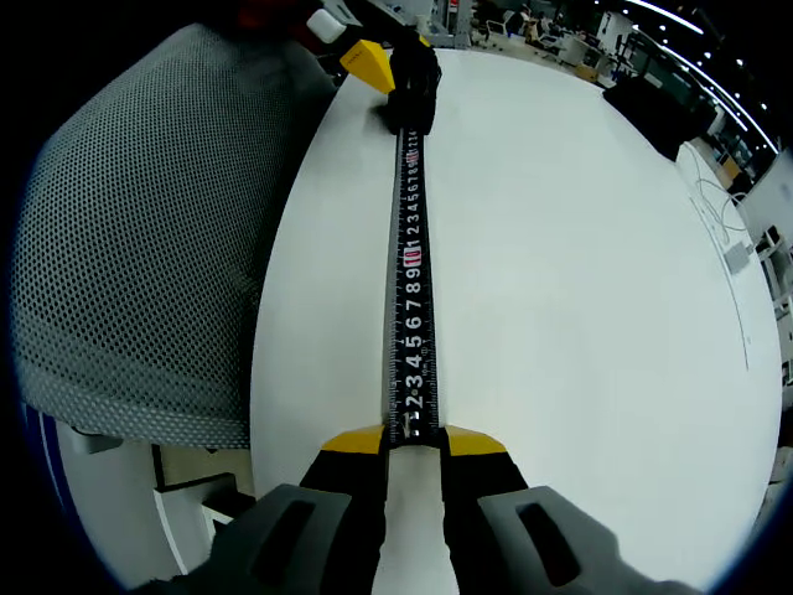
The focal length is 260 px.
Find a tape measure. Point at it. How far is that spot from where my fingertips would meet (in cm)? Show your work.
Where the fingertips would meet: pixel (414, 424), depth ≈ 12.5 cm
Tape measure: pixel (411, 378), depth ≈ 12.6 cm
Ahead = object depth − fingertip depth = 12.6 − 12.5 = 0.1 cm
Right of the fingertips ≈ -0.2 cm
Down from the fingertips ≈ -2.5 cm
Straight-line distance = √(ahead² + right² + down²) = √(0.1² + (-0.2)² + (-2.5)²) = 2.5 cm
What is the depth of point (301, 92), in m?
0.219
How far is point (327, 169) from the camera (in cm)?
19.7
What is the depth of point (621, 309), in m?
0.147
